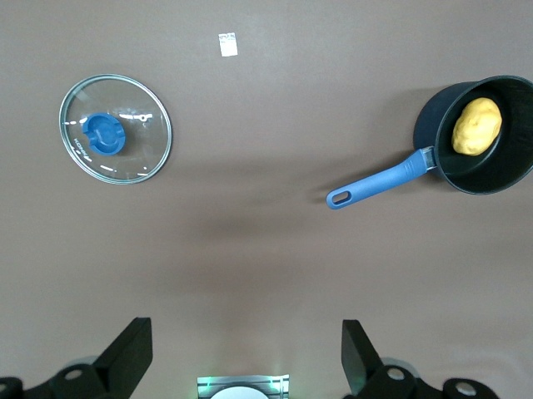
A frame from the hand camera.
The width across the potato at pixel (475, 126) works out to 2.6 inches.
The segment joining the pot at pixel (503, 171) and the potato at pixel (475, 126) has a length of 3.8 inches.
